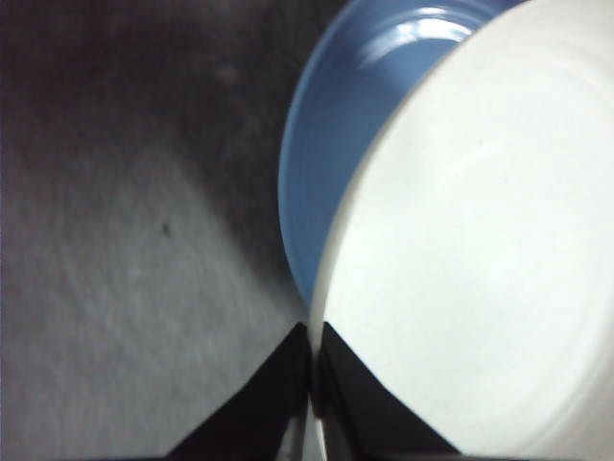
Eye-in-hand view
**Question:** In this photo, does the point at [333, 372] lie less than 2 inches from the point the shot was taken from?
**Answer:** no

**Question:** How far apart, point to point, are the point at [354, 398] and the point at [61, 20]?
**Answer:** approximately 6.5 inches

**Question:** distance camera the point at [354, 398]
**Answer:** approximately 3.2 inches

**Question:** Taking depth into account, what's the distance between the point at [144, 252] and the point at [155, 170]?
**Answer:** approximately 1.4 inches

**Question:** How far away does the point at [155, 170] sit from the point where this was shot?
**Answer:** approximately 7.2 inches

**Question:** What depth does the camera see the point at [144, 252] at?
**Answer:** approximately 7.3 inches

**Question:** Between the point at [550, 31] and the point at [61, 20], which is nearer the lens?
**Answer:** the point at [550, 31]

